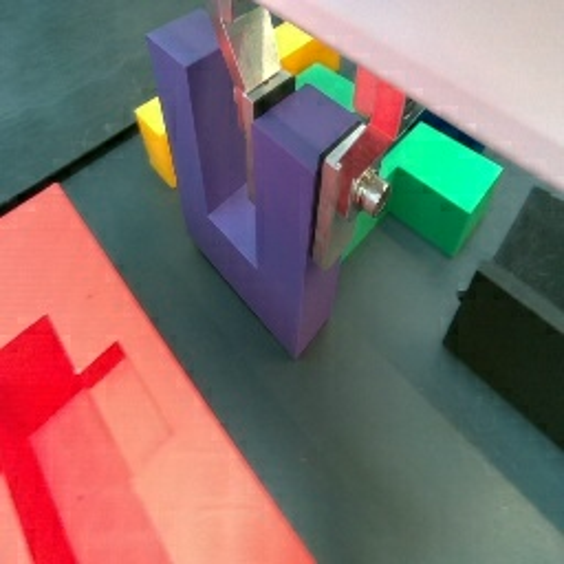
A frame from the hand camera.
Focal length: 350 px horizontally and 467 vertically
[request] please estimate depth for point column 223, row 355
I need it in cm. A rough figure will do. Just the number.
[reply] 19
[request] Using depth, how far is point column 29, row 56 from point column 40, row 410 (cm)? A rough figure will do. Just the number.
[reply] 21
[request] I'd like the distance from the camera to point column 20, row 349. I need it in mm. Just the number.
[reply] 144
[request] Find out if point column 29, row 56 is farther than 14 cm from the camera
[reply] yes
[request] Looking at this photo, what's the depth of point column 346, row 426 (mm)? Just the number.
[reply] 173
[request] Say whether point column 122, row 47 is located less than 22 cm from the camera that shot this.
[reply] no
